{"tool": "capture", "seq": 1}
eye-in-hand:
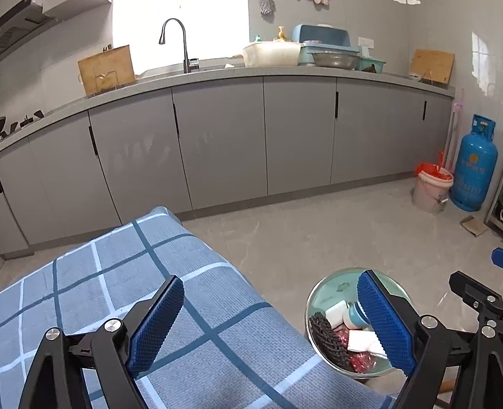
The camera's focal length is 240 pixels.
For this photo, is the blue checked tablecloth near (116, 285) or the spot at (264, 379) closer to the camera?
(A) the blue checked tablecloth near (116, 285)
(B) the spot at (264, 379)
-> (B)
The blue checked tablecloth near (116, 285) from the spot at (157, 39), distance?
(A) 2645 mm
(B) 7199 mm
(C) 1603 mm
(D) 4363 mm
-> (C)
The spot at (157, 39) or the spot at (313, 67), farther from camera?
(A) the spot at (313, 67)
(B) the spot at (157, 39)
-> (B)
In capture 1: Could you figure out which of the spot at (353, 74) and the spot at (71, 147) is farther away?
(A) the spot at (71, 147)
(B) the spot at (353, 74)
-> (B)
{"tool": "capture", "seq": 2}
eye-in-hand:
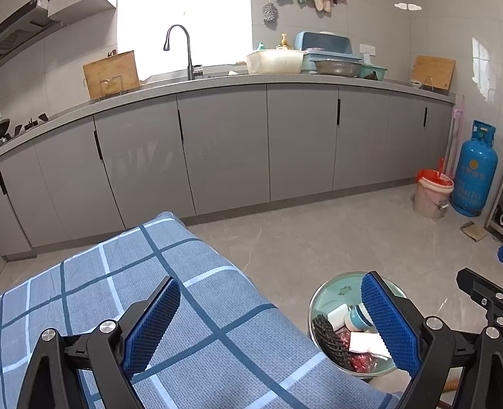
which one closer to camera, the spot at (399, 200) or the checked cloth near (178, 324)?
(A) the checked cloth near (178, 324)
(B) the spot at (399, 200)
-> (A)
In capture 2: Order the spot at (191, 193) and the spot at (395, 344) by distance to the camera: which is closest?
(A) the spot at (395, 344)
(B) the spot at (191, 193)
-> (A)
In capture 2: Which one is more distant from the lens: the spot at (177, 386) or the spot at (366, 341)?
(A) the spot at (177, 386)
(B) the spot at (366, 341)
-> (B)
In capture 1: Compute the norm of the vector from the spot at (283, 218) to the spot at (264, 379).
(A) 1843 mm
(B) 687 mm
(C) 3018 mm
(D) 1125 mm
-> (D)
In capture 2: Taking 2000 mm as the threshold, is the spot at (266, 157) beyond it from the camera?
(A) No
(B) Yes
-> (A)
